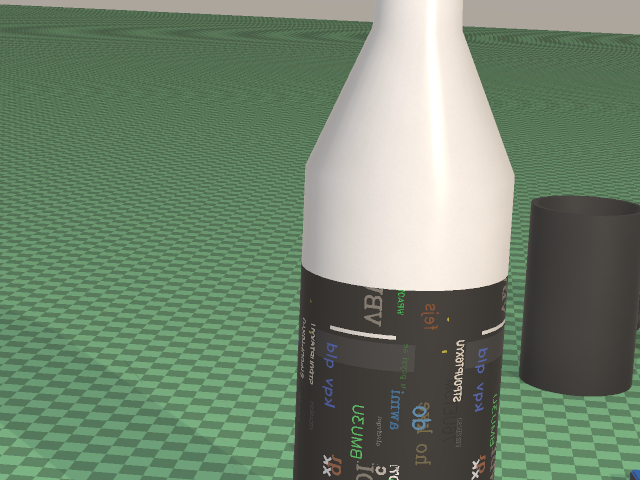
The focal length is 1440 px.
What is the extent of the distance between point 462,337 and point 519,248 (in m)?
0.822

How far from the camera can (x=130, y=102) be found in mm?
2331

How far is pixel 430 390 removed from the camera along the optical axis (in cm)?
50.1

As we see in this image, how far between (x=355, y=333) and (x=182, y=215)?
915 millimetres

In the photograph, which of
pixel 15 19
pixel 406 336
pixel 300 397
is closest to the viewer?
pixel 406 336

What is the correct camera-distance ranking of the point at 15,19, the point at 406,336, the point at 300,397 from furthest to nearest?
the point at 15,19
the point at 300,397
the point at 406,336

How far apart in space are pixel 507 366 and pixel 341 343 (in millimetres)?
451

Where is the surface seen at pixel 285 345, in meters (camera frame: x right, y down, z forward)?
(-0.023, 0.071, 0.966)

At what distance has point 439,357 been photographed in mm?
500

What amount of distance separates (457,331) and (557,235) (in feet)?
1.258

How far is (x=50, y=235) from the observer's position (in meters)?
1.284

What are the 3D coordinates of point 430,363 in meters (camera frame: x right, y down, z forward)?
(0.038, 0.043, 0.499)

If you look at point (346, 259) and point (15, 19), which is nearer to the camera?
point (346, 259)

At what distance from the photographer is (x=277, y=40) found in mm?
3933

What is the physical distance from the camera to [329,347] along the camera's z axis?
0.509 m

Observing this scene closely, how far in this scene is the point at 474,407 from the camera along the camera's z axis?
51.2 cm

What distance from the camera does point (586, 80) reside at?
10.138 ft

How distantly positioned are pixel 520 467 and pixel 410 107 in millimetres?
320

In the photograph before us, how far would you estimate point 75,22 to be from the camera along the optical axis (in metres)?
4.351

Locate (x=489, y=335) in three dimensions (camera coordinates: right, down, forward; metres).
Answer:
(0.060, 0.034, 0.511)

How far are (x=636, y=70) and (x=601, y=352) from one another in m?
2.648

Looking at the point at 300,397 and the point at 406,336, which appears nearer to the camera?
the point at 406,336
